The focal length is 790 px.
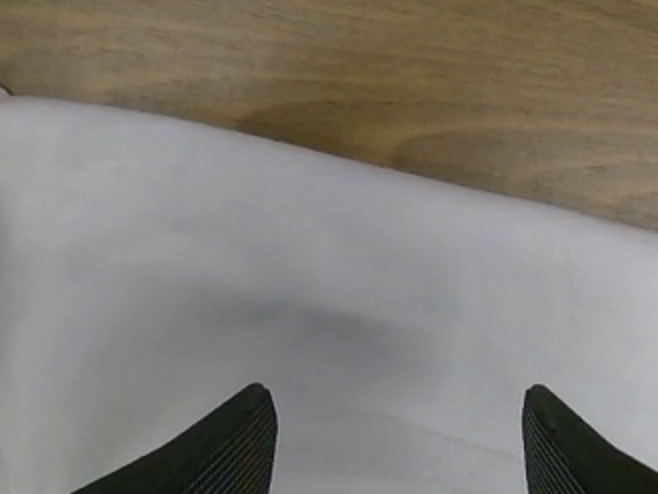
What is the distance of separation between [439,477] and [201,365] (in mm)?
65

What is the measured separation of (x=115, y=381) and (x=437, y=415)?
0.077 meters

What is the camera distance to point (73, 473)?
18.9 centimetres

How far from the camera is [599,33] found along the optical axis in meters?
0.181

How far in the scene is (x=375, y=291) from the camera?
18.6cm

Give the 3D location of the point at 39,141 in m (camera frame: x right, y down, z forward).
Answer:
(-0.062, -0.022, 0.178)

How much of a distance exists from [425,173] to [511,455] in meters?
0.075

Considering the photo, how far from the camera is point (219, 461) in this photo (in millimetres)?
111

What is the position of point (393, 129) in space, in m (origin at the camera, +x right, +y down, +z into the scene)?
(0.015, -0.027, 0.182)

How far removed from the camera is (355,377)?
0.189 m

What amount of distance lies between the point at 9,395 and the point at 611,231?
5.78 inches

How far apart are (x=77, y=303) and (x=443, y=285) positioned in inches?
3.30

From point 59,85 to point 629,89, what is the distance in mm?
129

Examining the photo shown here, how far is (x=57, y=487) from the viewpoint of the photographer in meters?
0.189

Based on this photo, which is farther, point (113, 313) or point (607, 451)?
point (113, 313)

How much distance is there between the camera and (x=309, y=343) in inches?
7.37

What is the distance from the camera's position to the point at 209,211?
0.597 ft

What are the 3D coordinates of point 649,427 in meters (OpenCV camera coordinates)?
(0.083, 0.046, 0.192)

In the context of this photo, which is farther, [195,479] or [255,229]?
[255,229]

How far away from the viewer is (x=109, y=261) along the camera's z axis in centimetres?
18.3

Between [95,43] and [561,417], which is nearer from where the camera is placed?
[561,417]
